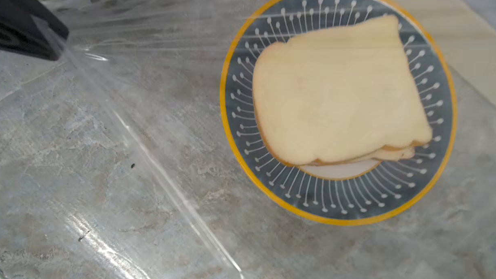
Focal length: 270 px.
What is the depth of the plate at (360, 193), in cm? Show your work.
Real span ~ 21.7 cm
Edge pixels: (221, 111), (455, 99)
Span in the image = sqrt((455 - 221)**2 + (111 - 99)**2) = 234 px
Depth = focal length * real span / span in the image = 270 * 21.7 / 234 = 25.0 cm
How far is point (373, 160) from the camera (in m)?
0.257
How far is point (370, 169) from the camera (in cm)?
25.7
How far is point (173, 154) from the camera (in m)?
0.253
